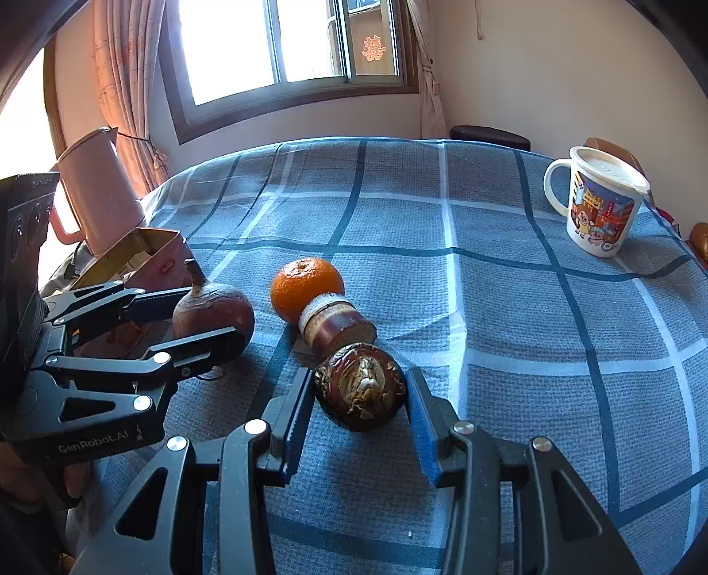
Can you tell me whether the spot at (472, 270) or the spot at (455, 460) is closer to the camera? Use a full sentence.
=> Measured from the camera, the closer of the spot at (472, 270) and the spot at (455, 460) is the spot at (455, 460).
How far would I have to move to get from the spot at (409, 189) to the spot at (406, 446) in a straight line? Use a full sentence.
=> From the spot at (409, 189) to the spot at (406, 446) it is 0.272 m.
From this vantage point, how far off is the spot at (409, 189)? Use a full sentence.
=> The spot at (409, 189) has a depth from the camera of 0.292 m.
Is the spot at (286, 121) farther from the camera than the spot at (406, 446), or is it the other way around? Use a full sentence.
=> Measured from the camera, the farther of the spot at (286, 121) and the spot at (406, 446) is the spot at (286, 121).
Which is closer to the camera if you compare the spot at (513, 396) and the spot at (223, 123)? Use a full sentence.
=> When the spot at (513, 396) and the spot at (223, 123) are compared by distance to the camera, the closer is the spot at (513, 396).
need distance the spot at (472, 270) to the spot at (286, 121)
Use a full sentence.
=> In the real scene, the spot at (472, 270) and the spot at (286, 121) are separated by 1.395 m, point to point.
